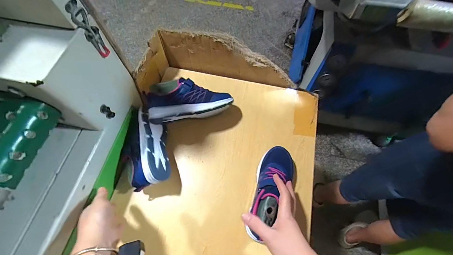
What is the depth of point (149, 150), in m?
0.46
